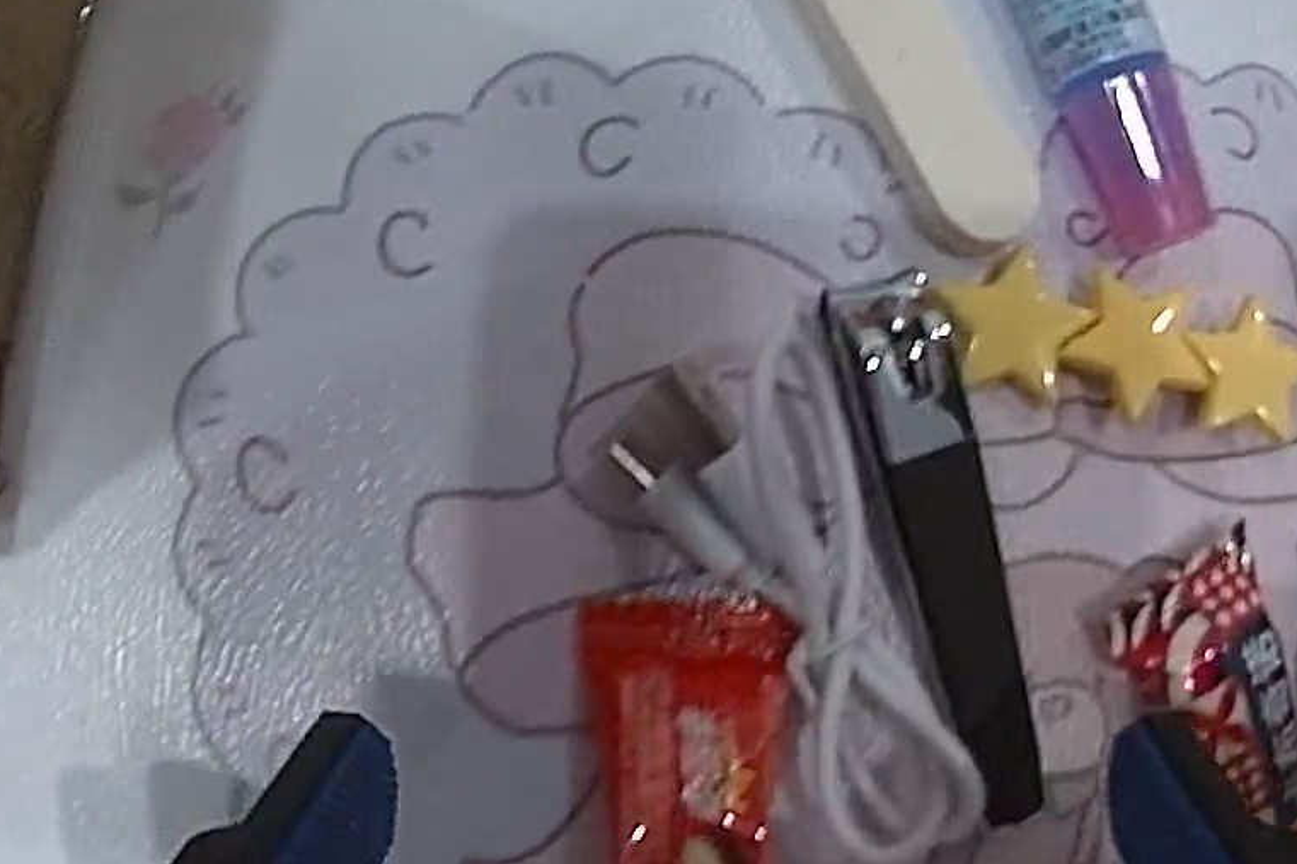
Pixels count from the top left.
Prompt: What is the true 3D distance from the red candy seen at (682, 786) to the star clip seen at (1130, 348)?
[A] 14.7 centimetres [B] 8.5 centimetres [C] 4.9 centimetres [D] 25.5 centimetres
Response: [B]

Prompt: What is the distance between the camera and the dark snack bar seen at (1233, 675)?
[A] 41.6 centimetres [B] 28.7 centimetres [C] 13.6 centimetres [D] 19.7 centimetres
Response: [C]

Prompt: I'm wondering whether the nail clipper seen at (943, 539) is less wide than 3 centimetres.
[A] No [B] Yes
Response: [B]

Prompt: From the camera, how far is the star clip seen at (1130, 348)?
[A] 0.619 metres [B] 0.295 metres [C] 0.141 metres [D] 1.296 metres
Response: [C]

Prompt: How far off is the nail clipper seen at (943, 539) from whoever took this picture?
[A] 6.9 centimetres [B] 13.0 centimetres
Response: [B]

